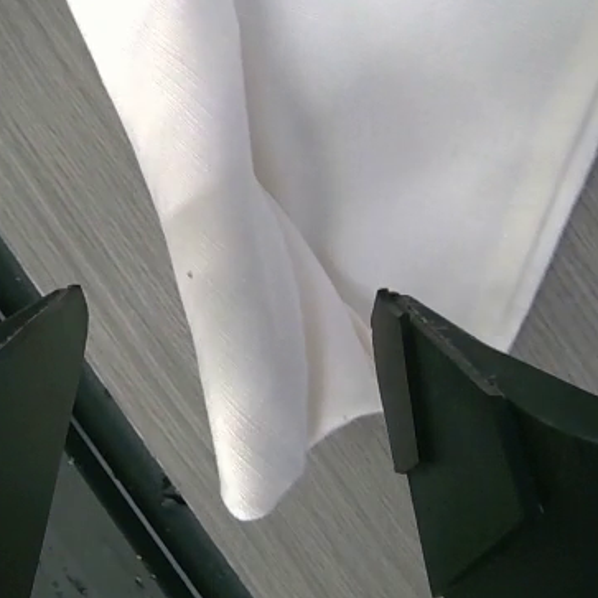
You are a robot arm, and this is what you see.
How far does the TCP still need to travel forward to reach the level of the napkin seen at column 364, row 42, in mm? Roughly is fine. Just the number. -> 81
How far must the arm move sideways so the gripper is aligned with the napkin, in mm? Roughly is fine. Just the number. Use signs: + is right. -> 38
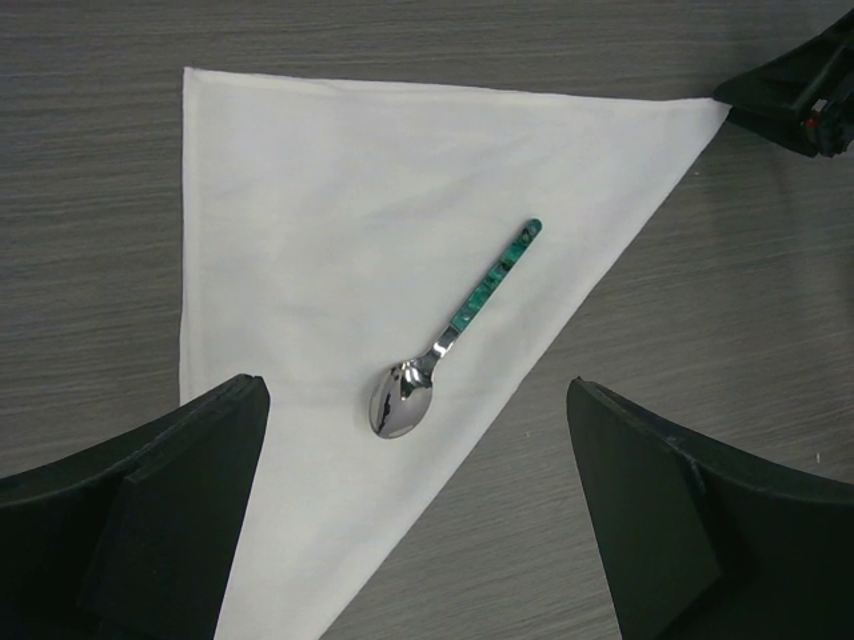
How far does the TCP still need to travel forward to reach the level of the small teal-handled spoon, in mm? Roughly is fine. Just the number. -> 122
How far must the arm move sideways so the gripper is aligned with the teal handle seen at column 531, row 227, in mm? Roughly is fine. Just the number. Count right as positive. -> 89
